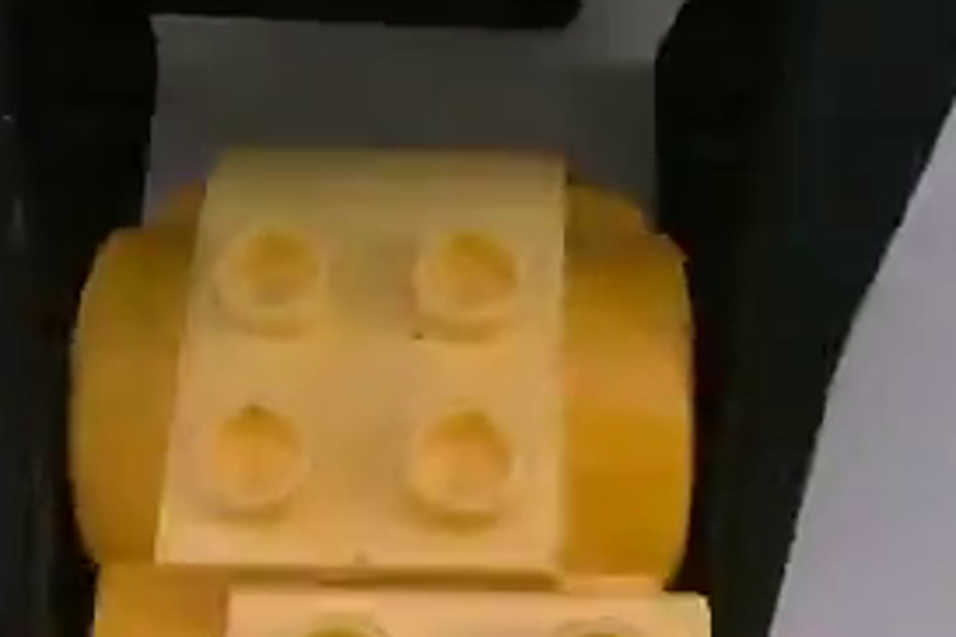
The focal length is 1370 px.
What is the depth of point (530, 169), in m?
0.119
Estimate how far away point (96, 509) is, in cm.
11.7
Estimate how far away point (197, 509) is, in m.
0.106
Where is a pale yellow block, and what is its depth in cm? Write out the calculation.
Location: (372, 341)
Edges: (183, 361), (562, 368)
Span in pixels = √((562 - 183)² + (368 - 361)²) = 379 px
True span ≈ 3.1 cm
Distance from the camera = focal length · true span / span in pixels = 1370 · 3.1 / 379 = 11.2 cm
